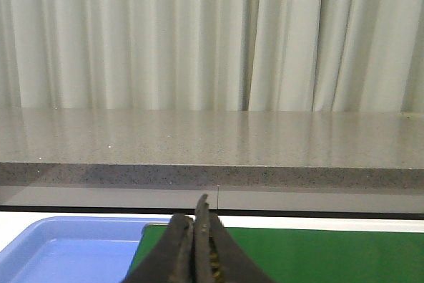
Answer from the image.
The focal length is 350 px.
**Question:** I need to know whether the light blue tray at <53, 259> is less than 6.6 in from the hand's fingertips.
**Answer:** No.

